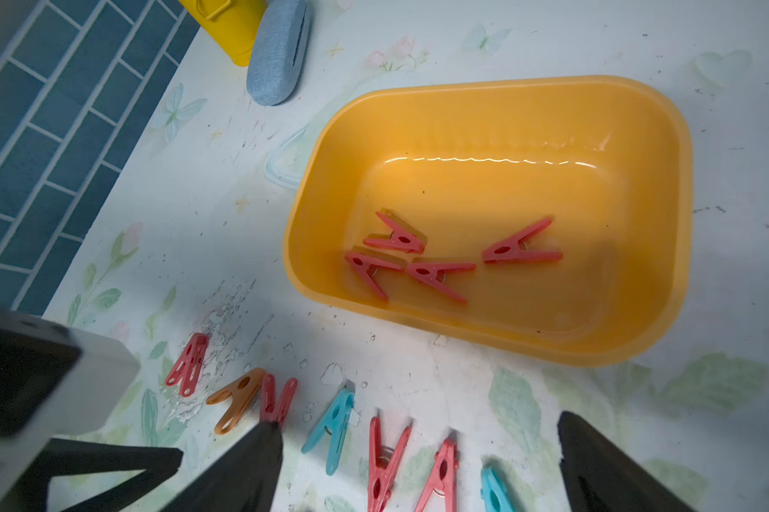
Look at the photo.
For the fingers to line up with the red peg at (403, 240), the hand should shift 0.9 centimeters left.
The red clothespin at (511, 249) lies roughly 15.7 centimeters from the fingertips.
The red peg at (403, 240) lies ahead of the gripper tips, along the gripper axis, by 17.6 centimeters.
